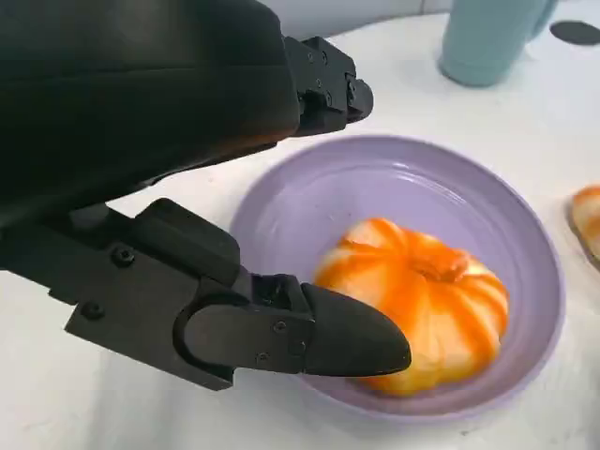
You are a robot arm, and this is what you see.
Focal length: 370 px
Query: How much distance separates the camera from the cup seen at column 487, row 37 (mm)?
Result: 340 mm
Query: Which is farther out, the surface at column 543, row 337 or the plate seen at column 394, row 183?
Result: The plate seen at column 394, row 183
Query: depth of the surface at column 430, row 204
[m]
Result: 0.284 m
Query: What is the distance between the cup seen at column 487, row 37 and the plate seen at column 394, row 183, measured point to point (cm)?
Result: 17.8 cm
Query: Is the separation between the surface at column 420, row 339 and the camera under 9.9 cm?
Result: Nope
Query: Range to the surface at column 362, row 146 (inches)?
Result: 11.8 in
